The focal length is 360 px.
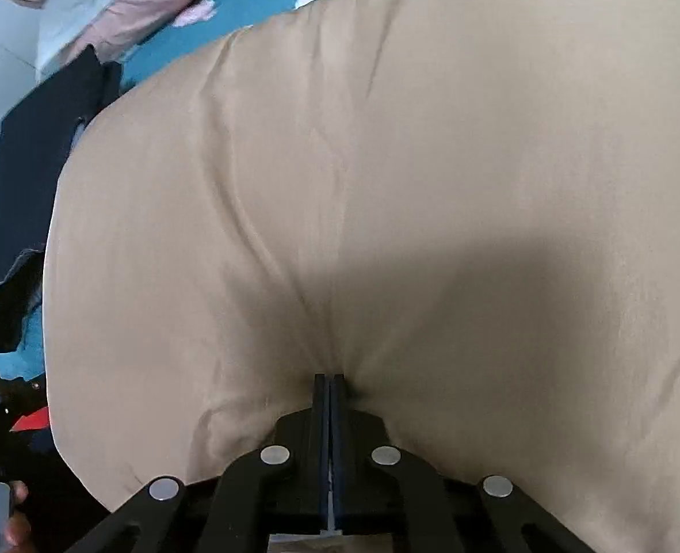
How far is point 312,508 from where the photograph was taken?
0.061 metres

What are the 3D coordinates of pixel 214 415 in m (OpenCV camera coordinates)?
(-0.046, 0.051, 0.120)

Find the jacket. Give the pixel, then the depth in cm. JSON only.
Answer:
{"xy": [442, 182], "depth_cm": 10.7}

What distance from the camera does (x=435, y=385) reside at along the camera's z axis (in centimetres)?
9.7

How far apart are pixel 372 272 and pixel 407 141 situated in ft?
0.154

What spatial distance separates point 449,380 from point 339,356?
0.119 ft

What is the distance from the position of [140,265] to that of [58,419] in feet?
0.383

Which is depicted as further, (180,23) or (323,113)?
(180,23)

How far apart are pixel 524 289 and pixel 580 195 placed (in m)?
0.034

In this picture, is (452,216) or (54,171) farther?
(54,171)

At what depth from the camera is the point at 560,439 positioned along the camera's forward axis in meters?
0.077

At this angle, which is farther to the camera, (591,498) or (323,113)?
(323,113)

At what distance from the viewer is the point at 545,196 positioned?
0.092m

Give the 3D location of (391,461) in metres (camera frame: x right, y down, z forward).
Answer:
(0.012, 0.041, 0.072)

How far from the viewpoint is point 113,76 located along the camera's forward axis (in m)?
0.323

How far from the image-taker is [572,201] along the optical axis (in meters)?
0.088

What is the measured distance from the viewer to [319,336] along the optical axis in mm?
117

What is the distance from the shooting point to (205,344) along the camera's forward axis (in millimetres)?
128
